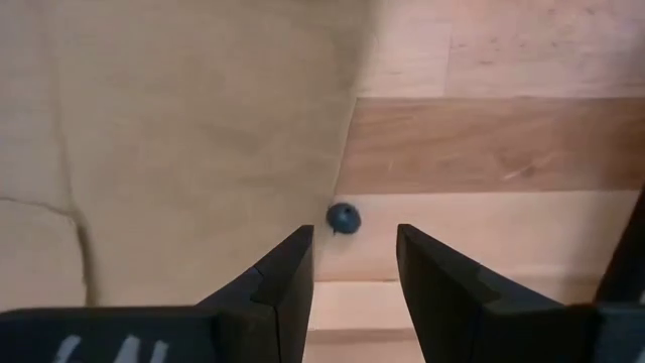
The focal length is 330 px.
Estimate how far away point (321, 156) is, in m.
0.144
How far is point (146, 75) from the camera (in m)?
0.125
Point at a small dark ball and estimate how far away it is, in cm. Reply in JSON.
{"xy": [344, 217], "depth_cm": 14.8}
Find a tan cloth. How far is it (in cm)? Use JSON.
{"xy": [207, 82], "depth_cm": 12.7}
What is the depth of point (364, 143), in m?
0.142
